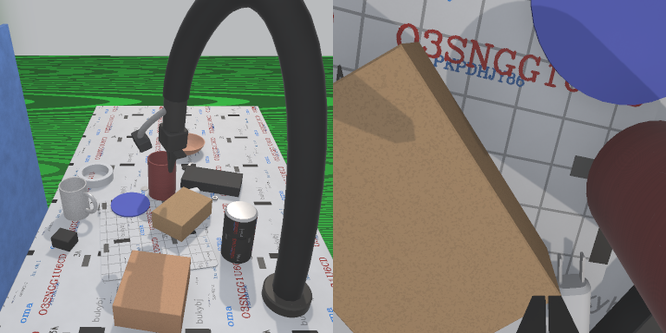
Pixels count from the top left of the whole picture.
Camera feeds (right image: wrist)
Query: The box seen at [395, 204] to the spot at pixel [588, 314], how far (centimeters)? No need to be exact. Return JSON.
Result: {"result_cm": 13}
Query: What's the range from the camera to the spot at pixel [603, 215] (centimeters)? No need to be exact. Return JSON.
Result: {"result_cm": 19}
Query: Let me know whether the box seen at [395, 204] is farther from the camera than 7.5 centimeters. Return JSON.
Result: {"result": true}
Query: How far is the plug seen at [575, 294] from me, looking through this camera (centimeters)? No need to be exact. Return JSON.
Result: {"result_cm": 22}
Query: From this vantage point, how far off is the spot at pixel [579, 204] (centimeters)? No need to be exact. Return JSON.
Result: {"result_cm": 23}
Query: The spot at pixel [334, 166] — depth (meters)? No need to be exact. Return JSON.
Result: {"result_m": 0.17}
